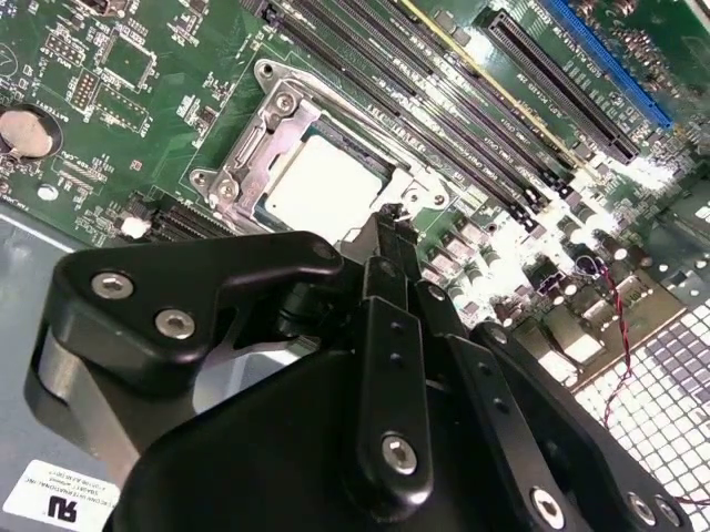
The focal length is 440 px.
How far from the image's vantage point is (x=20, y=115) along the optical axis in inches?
6.86

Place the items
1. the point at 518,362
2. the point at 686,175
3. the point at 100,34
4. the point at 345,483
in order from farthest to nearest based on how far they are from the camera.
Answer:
the point at 686,175, the point at 100,34, the point at 518,362, the point at 345,483

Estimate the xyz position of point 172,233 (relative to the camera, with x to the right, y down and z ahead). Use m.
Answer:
(-0.085, -0.014, 0.206)

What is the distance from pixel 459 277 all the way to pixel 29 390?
190 mm

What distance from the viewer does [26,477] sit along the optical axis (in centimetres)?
13.2

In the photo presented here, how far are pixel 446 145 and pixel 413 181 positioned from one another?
0.021m

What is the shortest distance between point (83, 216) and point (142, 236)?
0.032 m

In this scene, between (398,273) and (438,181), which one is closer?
(398,273)

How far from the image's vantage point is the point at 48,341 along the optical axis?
7.2 cm

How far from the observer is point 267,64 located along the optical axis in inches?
6.87

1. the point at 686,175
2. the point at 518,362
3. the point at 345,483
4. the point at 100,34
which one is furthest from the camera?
the point at 686,175

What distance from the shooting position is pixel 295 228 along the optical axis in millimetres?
202

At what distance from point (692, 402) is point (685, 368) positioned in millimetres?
15

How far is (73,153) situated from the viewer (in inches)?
7.43

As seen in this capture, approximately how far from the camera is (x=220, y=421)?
0.064 m

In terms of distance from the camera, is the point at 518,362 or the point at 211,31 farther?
the point at 211,31

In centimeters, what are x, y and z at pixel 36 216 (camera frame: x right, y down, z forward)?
(-14.8, -2.2, 20.3)

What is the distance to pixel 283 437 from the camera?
2.60 inches

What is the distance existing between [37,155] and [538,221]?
0.717ft

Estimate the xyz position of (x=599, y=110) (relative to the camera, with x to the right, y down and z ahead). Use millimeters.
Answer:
(101, -63, 178)

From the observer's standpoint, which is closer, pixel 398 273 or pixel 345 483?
pixel 345 483

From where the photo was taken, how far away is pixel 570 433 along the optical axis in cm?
9.2

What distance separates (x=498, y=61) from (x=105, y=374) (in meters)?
0.176
